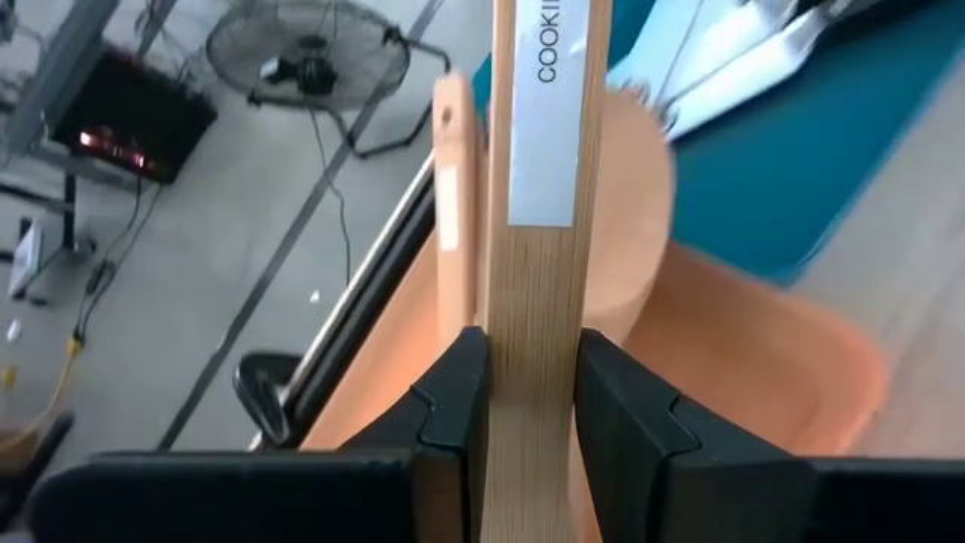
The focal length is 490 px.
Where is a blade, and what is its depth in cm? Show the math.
Position in the image: (772, 61)
Edges: (734, 61), (756, 94)
Size in pixels = √((756 − 734)² + (94 − 61)²) = 40 px
Physical size ≈ 2.1 cm
Depth = focal length × physical size / size in pixels = 490 × 2.1 / 40 = 25.7 cm
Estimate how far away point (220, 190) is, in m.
2.18
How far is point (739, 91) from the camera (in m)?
0.24
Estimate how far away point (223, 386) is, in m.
1.80
